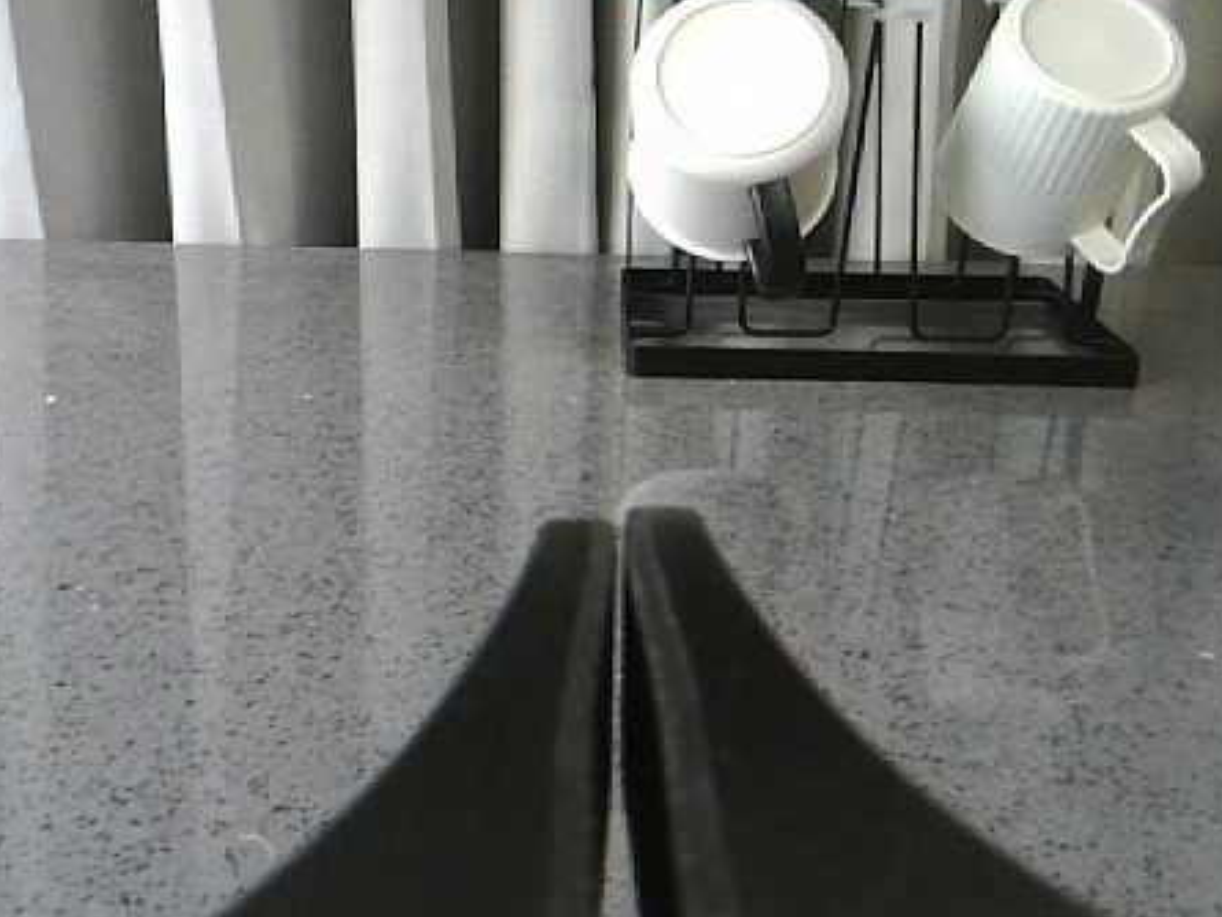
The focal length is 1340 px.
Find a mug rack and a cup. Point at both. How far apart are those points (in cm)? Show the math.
Mug rack: pixel (926, 319), depth ≈ 66.5 cm
Cup: pixel (1061, 113), depth ≈ 53.2 cm
Offset in the image plane ≈ 9.0 cm
Depth offset = 66.5 − 53.2 = 13.3 cm
Distance = √(offset in the image plane² + depth offset²) = √(9.0² + 13.3²) = 16.1 cm
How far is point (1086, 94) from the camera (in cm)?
52.7
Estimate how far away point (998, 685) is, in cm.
36.6
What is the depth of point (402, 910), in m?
0.063
